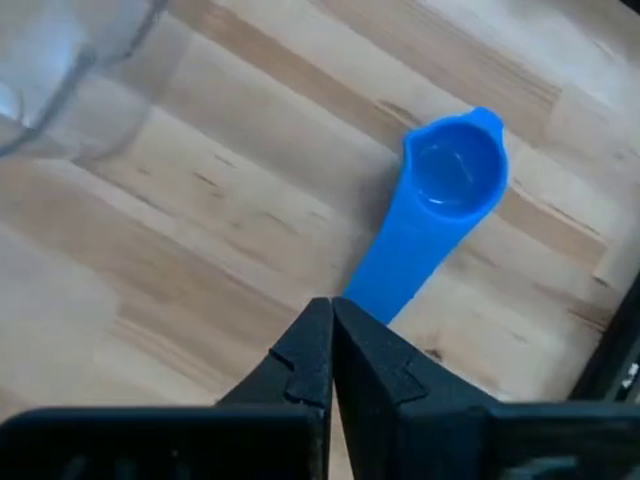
If the gripper moves 6 cm in the direction it points, is it still short of the blue cup at (440, 220), or not? Write 1 for yes and 0 for no.
1
Lateral offset, tool tip to the blue cup at (440, 220)? Round it.
Roughly 7 cm right for the blue cup at (440, 220).
